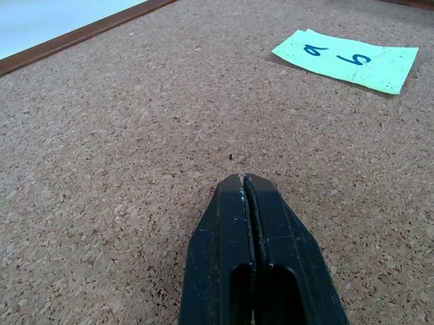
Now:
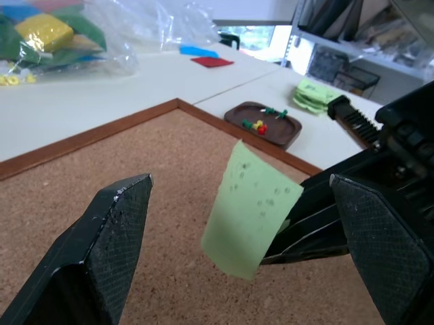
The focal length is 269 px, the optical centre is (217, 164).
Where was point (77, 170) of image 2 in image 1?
[156, 22]
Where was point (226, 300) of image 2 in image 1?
[325, 93]
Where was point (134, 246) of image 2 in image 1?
on the gripper
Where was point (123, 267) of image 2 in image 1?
on the gripper
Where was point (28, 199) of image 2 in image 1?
[120, 43]
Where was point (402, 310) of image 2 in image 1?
on the gripper
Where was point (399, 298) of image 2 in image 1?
on the gripper
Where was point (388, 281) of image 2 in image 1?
on the gripper
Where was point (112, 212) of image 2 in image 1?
on the gripper
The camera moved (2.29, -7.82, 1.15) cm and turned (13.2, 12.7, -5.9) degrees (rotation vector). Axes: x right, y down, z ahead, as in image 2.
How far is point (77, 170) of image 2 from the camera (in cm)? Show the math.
Match in image 1: (156, 22)
Lens distortion: small
Corrected for the turn = (156, 22) rotated by (-13.2, -12.7, 5.9) degrees = (110, 79)
Disparity in y = 79 - 170 = -91 px
Pixels from centre = 79 - 164 = -85 px
Depth = (focal length * move down - pixels from centre * move ahead) / disparity = (269 * (-7.82) - (-85) * 1.15) / (-91) = (-2103.58 - (-97.75)) / (-91) = -2005.83 / (-91) = 22.0 cm
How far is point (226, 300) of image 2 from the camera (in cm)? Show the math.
Match in image 1: (325, 93)
Lens distortion: small
Corrected for the turn = (325, 93) rotated by (-13.2, -12.7, 5.9) degrees = (261, 166)
Disparity in y = 166 - 300 = -134 px
Pixels from centre = 166 - 164 = 2 px
Depth = (focal length * move down - pixels from centre * move ahead) / disparity = (269 * (-7.82) - 2 * 1.15) / (-134) = (-2103.58 - 2.3) / (-134) = -2105.88 / (-134) = 15.7 cm
